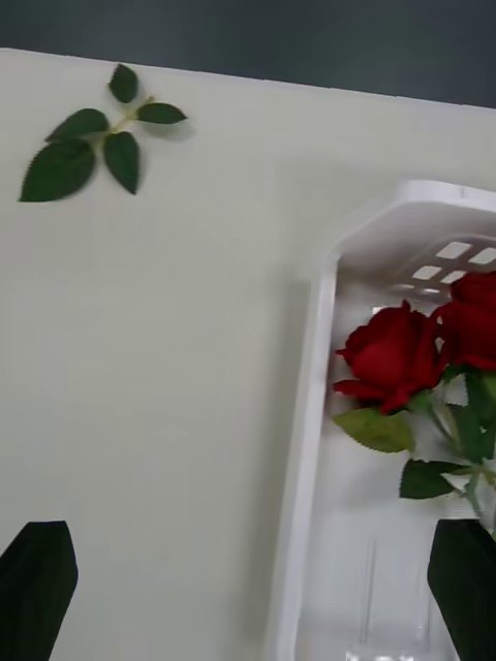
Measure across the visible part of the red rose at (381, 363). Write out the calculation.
Real size: about 8.2 cm
Opposite edges: (337, 391), (436, 330)
Size in the image = sqrt((436 - 337)^2 + (391 - 330)^2) = 116 px
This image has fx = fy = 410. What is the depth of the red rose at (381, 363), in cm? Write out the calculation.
Depth = focal length * real size / size in the image = 410 * 8.2 / 116 = 29.0 cm
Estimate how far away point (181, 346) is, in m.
0.34
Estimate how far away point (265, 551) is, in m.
0.31
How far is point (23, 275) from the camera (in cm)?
34.0
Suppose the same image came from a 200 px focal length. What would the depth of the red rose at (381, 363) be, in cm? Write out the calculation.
Depth = focal length * real size / size in the image = 200 * 8.2 / 116 = 14.1 cm
